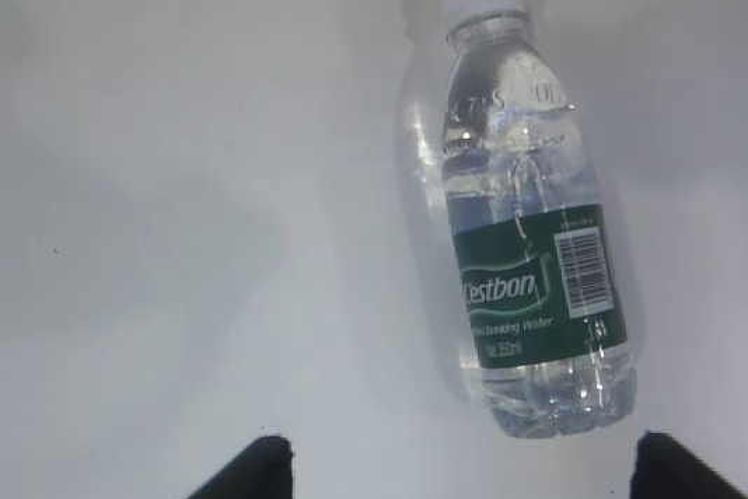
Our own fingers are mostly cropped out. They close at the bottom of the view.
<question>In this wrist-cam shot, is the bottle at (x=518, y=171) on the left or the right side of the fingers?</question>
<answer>right</answer>
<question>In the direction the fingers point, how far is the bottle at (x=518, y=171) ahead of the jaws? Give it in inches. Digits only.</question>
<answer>6.4</answer>
